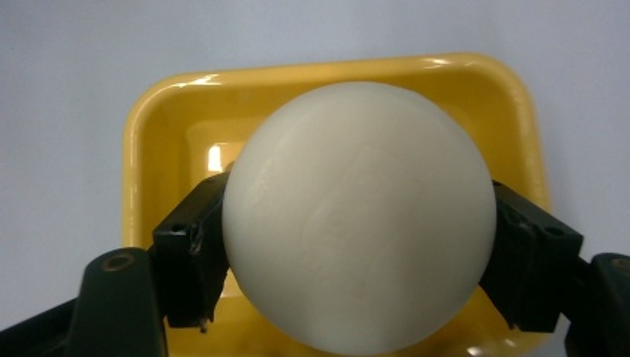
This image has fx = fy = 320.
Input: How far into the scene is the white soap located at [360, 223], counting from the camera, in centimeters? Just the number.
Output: 6.1
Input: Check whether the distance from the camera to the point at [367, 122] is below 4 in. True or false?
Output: true
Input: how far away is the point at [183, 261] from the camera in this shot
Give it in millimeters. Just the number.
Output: 62
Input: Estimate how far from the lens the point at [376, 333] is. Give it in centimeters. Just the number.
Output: 6.5
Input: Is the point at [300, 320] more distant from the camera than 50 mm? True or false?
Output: true
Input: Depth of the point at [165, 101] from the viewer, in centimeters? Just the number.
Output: 10.6
